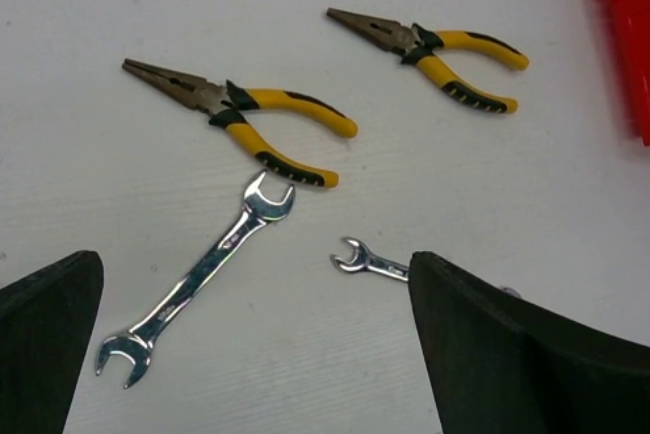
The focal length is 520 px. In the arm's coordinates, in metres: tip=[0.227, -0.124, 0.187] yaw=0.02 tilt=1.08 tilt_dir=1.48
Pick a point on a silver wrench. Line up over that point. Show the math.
Silver wrench: at (131, 343)
Spot straight below the gripper: (209, 284)
Offset right in the image ≈ -0.048 m
Offset up in the image ≈ -0.036 m
Image right, in the arm's axes = (cos(yaw), sin(yaw)) = (cos(0.02), sin(0.02)) = (1.000, 0.020)
Image up, in the arm's axes = (-sin(yaw), cos(yaw)) = (-0.020, 1.000)
Move = offset right × image right + offset up × image up = -0.048 × (1.000, 0.020) + (-0.036) × (-0.020, 1.000) = (-0.047, -0.037) m
New position = tip + move = (0.227, -0.124) + (-0.047, -0.037) = (0.180, -0.161) m
Distance to move = √((-0.047)² + (-0.037)²) = 0.060 m
Lined up before the move (within 0.02 m)? 0.060 ≥ 0.02, so no
